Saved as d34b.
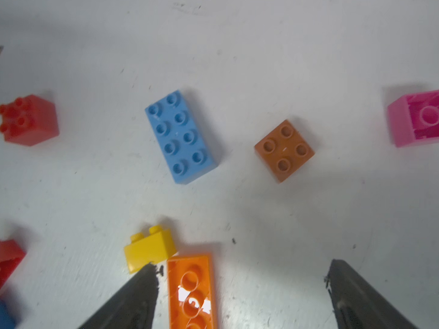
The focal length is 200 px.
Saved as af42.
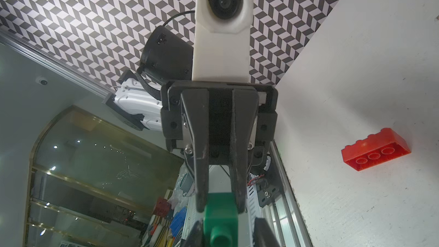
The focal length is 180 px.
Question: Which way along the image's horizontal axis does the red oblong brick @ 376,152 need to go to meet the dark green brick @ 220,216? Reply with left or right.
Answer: left

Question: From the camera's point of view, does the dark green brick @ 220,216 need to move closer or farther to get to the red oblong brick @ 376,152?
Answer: farther

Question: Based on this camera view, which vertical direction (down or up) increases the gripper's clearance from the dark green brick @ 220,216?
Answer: down

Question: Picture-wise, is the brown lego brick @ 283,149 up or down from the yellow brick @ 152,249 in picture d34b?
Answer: up

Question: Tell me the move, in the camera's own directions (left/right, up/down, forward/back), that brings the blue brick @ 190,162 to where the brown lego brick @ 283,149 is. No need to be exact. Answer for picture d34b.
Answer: 7 cm to the right / 1 cm up / 1 cm back

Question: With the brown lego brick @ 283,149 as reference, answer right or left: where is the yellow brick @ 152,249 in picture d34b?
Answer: left

